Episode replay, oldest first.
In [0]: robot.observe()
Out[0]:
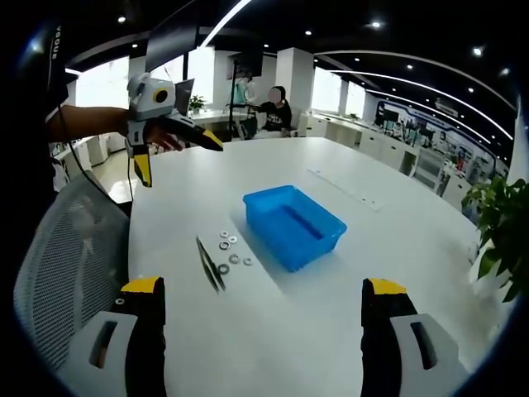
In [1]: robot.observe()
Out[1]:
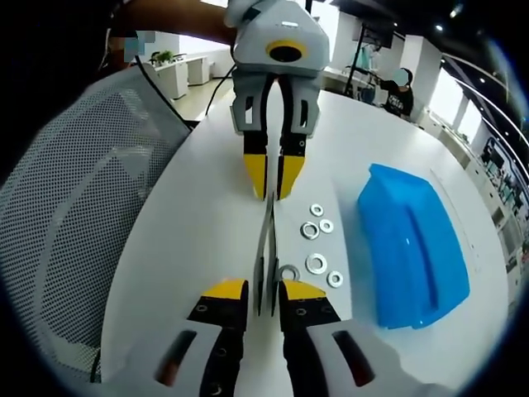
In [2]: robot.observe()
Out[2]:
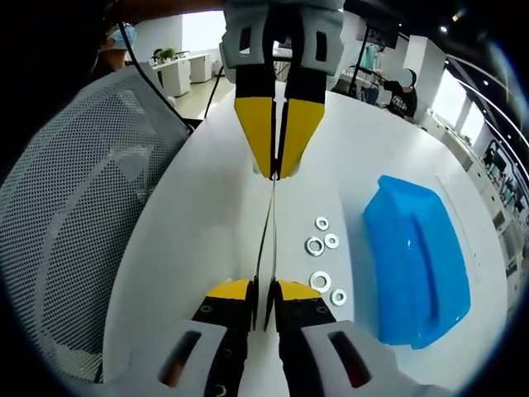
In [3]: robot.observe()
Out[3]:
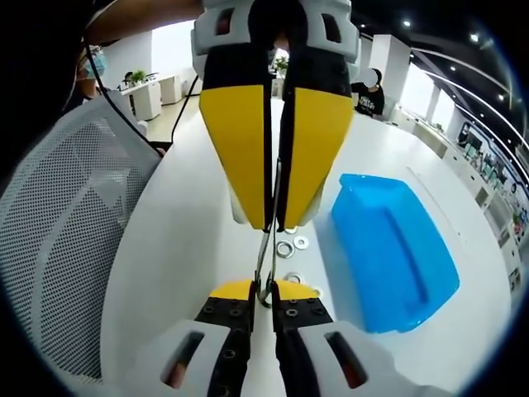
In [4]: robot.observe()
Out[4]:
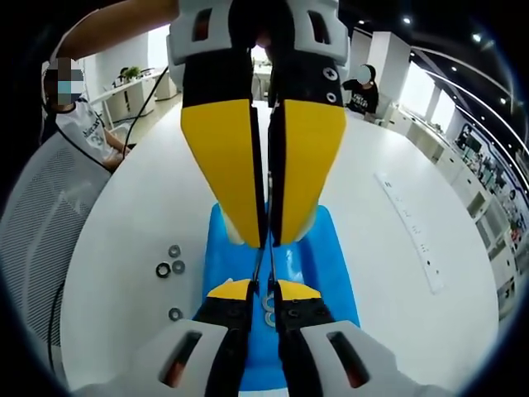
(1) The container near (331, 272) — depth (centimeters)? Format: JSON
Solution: {"estimate_cm": 15.3}
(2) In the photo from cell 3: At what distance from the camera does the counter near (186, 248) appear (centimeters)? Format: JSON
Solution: {"estimate_cm": 15.4}
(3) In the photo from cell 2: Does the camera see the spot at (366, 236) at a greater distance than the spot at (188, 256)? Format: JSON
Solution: {"estimate": true}
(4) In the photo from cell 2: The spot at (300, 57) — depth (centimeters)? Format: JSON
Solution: {"estimate_cm": 7.3}
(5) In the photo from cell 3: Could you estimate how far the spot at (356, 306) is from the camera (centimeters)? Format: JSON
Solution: {"estimate_cm": 12.6}
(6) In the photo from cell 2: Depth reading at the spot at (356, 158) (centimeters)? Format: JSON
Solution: {"estimate_cm": 25.9}
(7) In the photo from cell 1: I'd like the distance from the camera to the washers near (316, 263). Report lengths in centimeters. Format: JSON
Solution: {"estimate_cm": 14.4}
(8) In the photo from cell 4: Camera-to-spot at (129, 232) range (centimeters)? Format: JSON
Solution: {"estimate_cm": 18.4}
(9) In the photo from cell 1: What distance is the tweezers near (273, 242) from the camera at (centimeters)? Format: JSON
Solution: {"estimate_cm": 15.4}
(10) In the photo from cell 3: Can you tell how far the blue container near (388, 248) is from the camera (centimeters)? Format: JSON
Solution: {"estimate_cm": 17.2}
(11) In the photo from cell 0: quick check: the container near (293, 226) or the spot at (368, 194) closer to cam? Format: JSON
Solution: {"estimate": "container near (293, 226)"}
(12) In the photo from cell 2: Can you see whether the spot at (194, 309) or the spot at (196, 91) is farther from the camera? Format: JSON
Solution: {"estimate": "spot at (196, 91)"}
